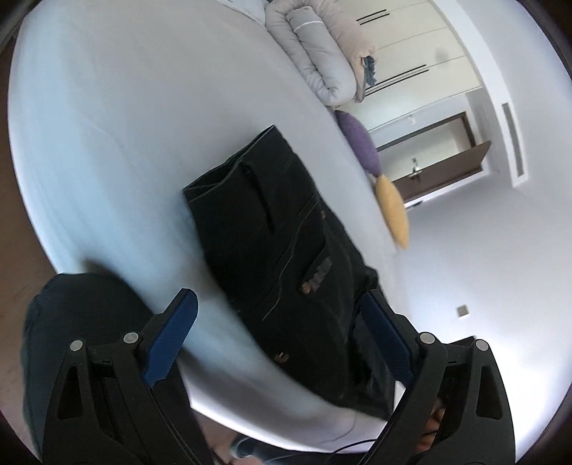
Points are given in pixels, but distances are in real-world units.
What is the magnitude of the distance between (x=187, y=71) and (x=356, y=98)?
4.581 ft

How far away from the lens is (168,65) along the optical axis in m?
0.172

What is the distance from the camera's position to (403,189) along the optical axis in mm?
2783

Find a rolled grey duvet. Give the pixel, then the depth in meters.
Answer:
[318,54], 0.781 meters

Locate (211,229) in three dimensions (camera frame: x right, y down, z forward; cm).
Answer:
(-4.8, -0.1, 14.6)

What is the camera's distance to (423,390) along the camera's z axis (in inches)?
1.62

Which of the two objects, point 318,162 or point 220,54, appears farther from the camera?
point 318,162

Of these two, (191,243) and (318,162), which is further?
(318,162)

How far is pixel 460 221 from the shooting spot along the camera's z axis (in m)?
2.131

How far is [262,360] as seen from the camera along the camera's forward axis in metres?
0.167

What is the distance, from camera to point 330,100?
2.934 ft

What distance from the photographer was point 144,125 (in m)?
0.140

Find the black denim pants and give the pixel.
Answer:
(286,243)

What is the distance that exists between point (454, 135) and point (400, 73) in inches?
57.93

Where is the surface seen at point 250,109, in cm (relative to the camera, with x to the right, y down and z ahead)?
(-4.8, -19.1, 30.2)

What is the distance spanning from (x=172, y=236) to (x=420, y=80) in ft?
9.845

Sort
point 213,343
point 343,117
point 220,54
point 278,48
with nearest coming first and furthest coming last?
point 213,343
point 220,54
point 278,48
point 343,117

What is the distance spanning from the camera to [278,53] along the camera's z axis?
683 mm

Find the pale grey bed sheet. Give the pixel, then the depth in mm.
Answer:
(107, 125), 111 mm

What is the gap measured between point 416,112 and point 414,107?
5.17 inches
